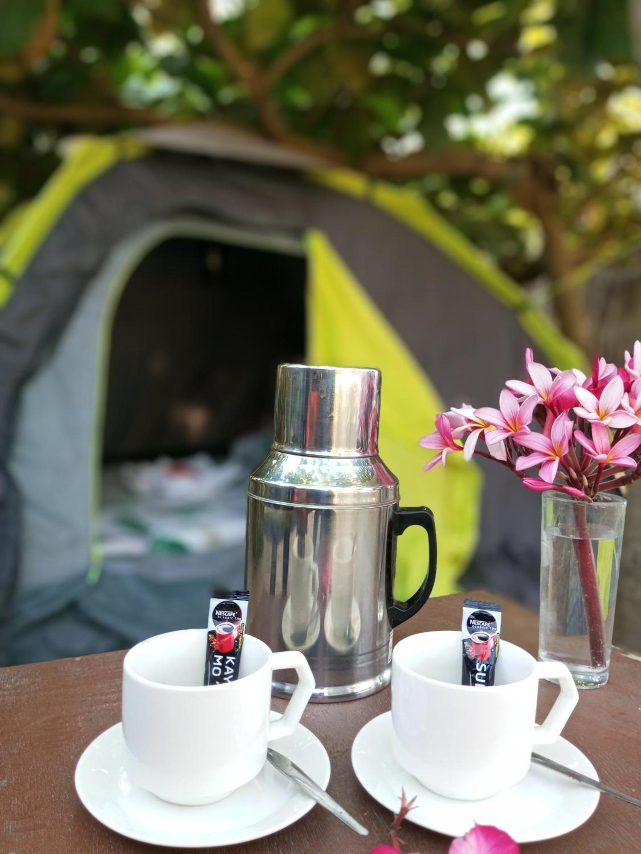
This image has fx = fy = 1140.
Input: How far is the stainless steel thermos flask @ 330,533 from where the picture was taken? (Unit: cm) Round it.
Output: About 84cm from the camera.
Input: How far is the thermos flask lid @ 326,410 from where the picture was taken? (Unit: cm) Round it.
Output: About 86cm from the camera.
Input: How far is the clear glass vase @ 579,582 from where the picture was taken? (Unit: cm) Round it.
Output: About 89cm from the camera.
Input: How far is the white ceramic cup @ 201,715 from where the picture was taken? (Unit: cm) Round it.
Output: About 69cm from the camera.
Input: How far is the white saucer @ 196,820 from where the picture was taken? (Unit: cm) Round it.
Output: About 70cm from the camera.
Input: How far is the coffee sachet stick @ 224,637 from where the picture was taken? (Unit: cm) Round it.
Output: About 77cm from the camera.
